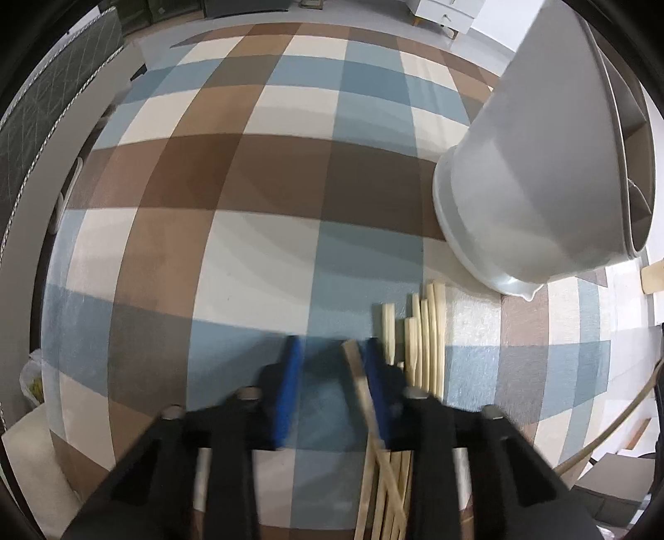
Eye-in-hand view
Operator: Find the distance between the grey divided utensil holder at (531, 175) and the camera. [inches] Number only.
Robot: 2.6
Operator: Does the checked rug at (257, 175) fall at a range of less than 4.3 inches from the camera? Write 1 for yes and 0 for no.
Robot: 0
Operator: The surface at (496, 233) nearer to the lens than the surface at (517, 200)? Write 1 for yes and 0 for no.
Robot: 0
Operator: For the log: distance between the checked rug at (257, 175) and the grey divided utensil holder at (531, 175) (inches)? Number only.
Robot: 5.7
Operator: Depth-wise, which is further back, the surface at (436, 364) or the surface at (477, 214)?
Robot: surface at (436, 364)
Operator: whether the surface at (227, 133) is farther from the viewer than the surface at (194, 448)
Write 1 for yes and 0 for no.
Robot: 1
